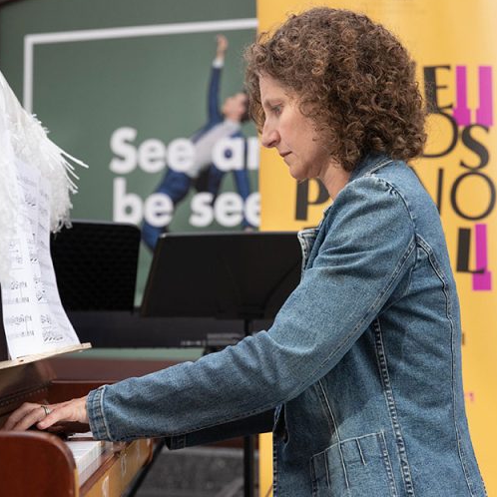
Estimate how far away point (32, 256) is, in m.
1.628
